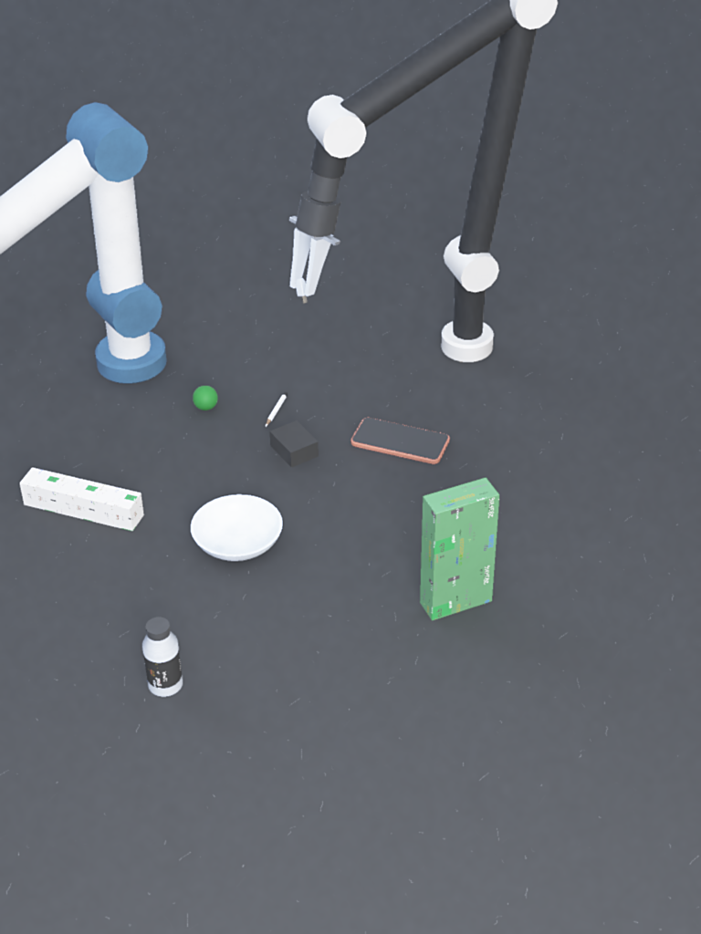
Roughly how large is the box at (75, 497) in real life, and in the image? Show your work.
Physical span ≈ 18.9 cm
Opposite edges: (20, 484), (142, 513)
Span in pixels = √((142 - 20)² + (513 - 484)²) = 125 px
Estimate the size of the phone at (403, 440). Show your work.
Physical span ≈ 14.4 cm
Opposite edges: (356, 430), (444, 450)
Span in pixels = √((444 - 356)² + (450 - 430)²) = 90 px
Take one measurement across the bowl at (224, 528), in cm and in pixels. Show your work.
Physical span ≈ 13.0 cm
Opposite edges: (191, 528), (281, 528)
Span in pixels = 281 - 191 = 90 px
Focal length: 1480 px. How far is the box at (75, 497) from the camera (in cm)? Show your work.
Distance = focal length × physical span / span in pixels = 1480 × 18.9 / 125 = 223.8 cm
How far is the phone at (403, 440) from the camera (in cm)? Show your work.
Distance = focal length × physical span / span in pixels = 1480 × 14.4 / 90 = 236.8 cm
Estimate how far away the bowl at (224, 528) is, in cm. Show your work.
Distance = focal length × physical span / span in pixels = 1480 × 13.0 / 90 = 213.8 cm
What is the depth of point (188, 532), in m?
2.161
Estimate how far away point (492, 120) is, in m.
2.229
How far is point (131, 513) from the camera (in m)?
2.147
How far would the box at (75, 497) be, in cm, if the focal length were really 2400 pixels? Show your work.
Distance = focal length × physical span / span in pixels = 2400 × 18.9 / 125 = 362.9 cm
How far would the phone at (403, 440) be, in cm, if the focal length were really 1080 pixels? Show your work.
Distance = focal length × physical span / span in pixels = 1080 × 14.4 / 90 = 172.8 cm
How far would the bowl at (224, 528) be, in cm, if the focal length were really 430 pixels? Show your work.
Distance = focal length × physical span / span in pixels = 430 × 13.0 / 90 = 62.1 cm
